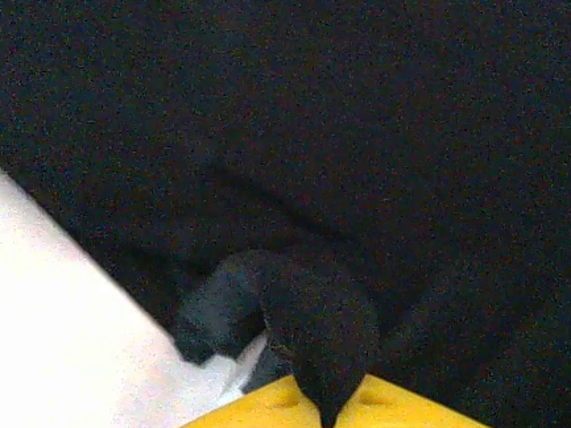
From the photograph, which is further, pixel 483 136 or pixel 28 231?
pixel 483 136

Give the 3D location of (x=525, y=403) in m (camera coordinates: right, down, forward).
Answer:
(0.097, 0.077, 0.203)

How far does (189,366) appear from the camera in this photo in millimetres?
219

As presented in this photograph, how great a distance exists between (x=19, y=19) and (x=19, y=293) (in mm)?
137

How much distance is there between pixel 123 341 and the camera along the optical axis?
0.713ft

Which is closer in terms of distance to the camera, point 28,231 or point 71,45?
point 28,231

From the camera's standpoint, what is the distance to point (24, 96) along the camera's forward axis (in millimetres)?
242

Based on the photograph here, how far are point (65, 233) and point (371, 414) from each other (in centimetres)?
18.7

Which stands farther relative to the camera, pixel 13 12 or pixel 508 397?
pixel 13 12

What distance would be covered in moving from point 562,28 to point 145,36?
0.23 meters

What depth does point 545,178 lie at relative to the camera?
0.823ft

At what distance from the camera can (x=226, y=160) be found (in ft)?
0.78

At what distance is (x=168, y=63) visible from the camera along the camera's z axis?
25.7 cm

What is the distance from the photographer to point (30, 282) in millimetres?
218

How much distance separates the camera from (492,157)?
255 mm

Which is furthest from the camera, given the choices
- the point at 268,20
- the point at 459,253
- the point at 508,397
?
the point at 268,20

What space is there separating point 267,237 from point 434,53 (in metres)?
0.14

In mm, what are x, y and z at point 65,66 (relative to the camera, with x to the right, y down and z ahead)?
(-104, -70, 252)

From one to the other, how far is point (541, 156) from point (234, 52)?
16.5 centimetres

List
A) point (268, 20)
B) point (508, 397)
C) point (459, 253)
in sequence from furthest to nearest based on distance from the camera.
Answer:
point (268, 20), point (459, 253), point (508, 397)

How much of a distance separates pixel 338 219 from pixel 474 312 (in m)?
0.07

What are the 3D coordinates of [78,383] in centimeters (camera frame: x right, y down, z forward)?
(-8.1, 6.7, 20.9)

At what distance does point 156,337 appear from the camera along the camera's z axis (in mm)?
220
